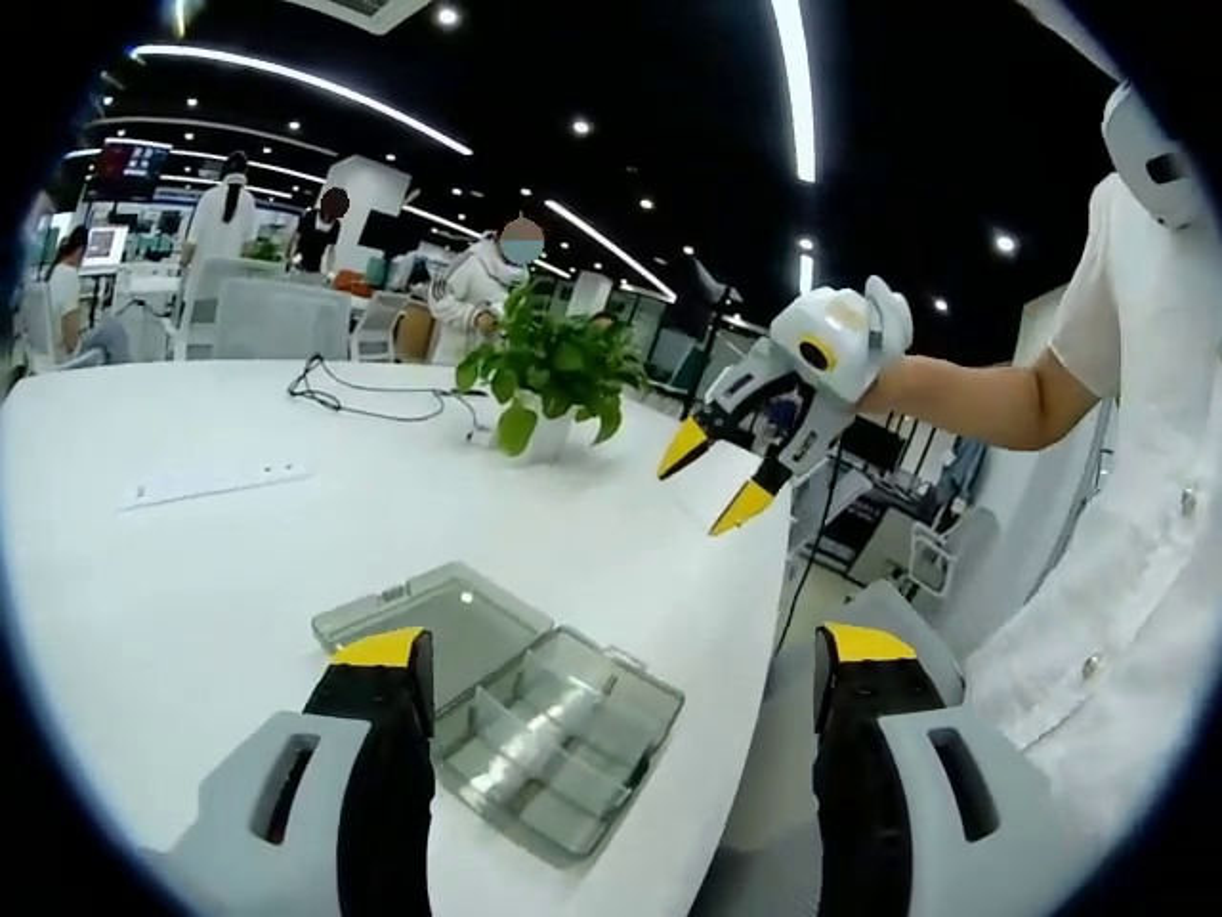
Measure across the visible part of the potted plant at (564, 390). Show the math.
Real size ≈ 29.2 cm
Endpoints: (483, 344), (621, 422)
Size in pixels = sqrt((621 - 483)^2 + (422 - 344)^2) = 159 px
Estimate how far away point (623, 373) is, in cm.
70.3
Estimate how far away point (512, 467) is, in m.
0.68
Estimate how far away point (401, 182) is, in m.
3.79
